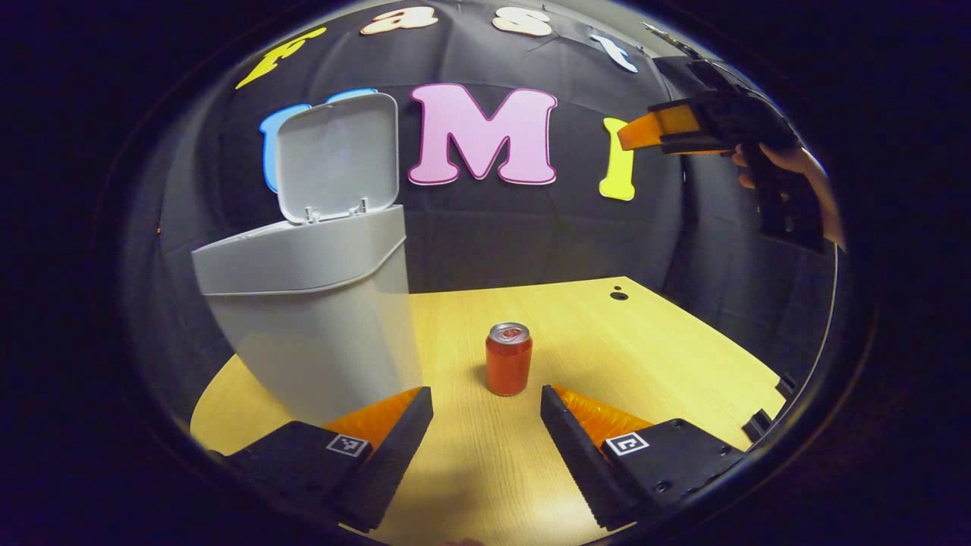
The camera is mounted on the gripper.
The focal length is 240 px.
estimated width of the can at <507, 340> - 5.9 centimeters.
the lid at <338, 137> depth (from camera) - 22.3 centimeters.
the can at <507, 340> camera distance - 29.5 centimeters.
